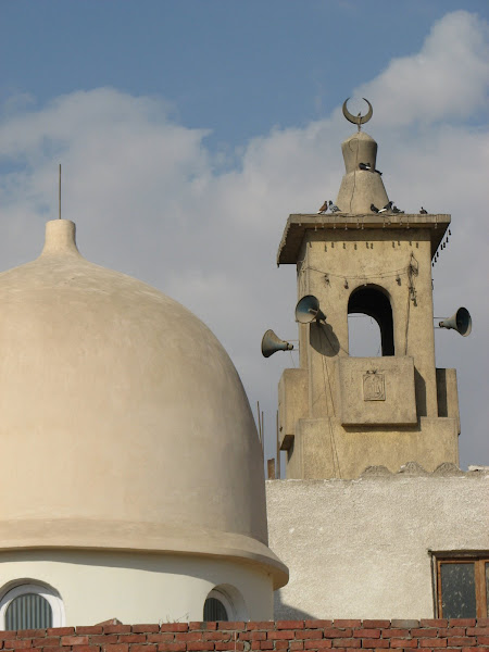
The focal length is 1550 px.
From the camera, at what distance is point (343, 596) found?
20.5m

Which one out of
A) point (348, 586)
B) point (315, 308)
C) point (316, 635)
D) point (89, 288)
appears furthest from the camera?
point (315, 308)

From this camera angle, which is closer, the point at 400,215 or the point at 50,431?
the point at 50,431

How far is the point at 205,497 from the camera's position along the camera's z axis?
1531 cm

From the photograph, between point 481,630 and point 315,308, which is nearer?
point 481,630

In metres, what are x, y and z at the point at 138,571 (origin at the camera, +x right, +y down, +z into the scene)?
(-0.99, 2.29, 14.50)

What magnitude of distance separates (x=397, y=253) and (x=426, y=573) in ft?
22.2

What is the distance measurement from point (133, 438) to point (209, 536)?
120 cm

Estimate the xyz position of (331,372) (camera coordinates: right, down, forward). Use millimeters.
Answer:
(1404, 741, 24906)

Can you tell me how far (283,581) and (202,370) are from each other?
2577 mm

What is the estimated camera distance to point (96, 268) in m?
16.8

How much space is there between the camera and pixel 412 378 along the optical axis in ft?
80.2

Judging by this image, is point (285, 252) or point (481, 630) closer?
point (481, 630)

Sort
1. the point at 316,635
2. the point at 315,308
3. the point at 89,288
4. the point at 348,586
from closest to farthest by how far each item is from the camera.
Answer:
1. the point at 316,635
2. the point at 89,288
3. the point at 348,586
4. the point at 315,308

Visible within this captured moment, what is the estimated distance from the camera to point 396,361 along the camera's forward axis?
80.9 feet

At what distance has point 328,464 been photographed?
2408cm

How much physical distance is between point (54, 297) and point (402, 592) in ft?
23.7

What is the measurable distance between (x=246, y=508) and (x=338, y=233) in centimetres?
1041

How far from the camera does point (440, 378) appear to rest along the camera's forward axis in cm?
2550

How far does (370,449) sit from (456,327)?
110 inches

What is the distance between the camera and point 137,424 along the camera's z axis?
15117mm

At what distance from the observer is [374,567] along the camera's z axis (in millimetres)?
20625

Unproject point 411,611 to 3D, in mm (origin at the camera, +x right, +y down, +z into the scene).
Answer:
(2187, 3741, 20344)
